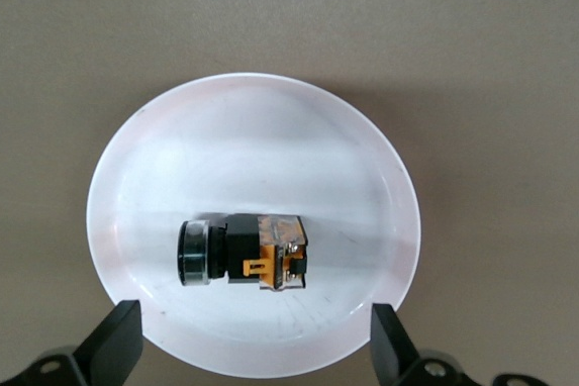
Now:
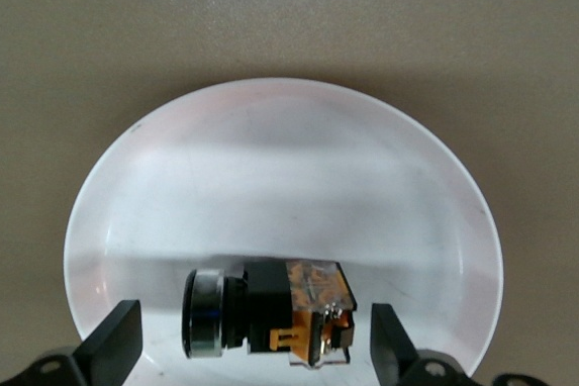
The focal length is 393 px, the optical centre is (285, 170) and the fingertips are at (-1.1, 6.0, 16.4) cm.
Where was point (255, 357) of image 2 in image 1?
[233, 285]
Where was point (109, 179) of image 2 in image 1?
[119, 155]
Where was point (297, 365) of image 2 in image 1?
[265, 289]
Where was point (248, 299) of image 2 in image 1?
[227, 239]
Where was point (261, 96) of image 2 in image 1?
[234, 87]
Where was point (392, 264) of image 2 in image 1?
[342, 218]
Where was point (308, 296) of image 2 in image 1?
[272, 236]
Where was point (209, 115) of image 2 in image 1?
[195, 103]
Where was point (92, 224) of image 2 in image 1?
[107, 190]
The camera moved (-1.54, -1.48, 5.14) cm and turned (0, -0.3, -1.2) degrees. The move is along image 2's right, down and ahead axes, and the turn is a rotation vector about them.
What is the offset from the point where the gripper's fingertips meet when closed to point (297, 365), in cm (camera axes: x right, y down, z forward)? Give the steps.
In image 1: (265, 289)
Lens distortion: small
Corrected for the turn = (265, 289) rotated by (0, 0.3, 1.2) degrees = (265, 289)
Disparity in y = 289 - 365 = -76 px
Pixels from centre = 289 - 170 = 119 px
Depth = (focal length * move down - pixels from centre * move ahead) / disparity = (393 * (-1.48) - 119 * 5.14) / (-76) = (-581.64 - 611.66) / (-76) = -1193.3 / (-76) = 15.7 cm
Right of the camera = (x - centre x) * depth / focal length = (297 - 285) * 15.7 / 393 = 0.5 cm
Down from the camera = (y - centre y) * depth / focal length = (365 - 170) * 15.7 / 393 = 7.8 cm
From the fingertips = (right, down, depth) - fingertips = (0.5, 7.8, 15.7) - (-1.1, 6.0, 16.4) = (1.6, 1.8, -0.7) cm
Between the fingers? no
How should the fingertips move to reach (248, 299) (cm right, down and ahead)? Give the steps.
In image 1: (227, 239)
Lens distortion: small
Corrected for the turn = (227, 239) rotated by (0, 0.3, 1.2) degrees = (228, 238)
Disparity in y = 238 - 299 = -61 px
Pixels from centre = 238 - 170 = 68 px
Depth = (focal length * move down - pixels from centre * move ahead) / disparity = (393 * (-1.48) - 68 * 5.14) / (-61) = (-581.64 - 349.52) / (-61) = -931.16 / (-61) = 15.3 cm
Right of the camera = (x - centre x) * depth / focal length = (248 - 285) * 15.3 / 393 = -1.4 cm
Down from the camera = (y - centre y) * depth / focal length = (299 - 170) * 15.3 / 393 = 5.0 cm
From the fingertips = (right, down, depth) - fingertips = (-1.4, 5.0, 15.3) - (-1.1, 6.0, 16.4) = (-0.3, -1.0, -1.1) cm
Between the fingers? maybe
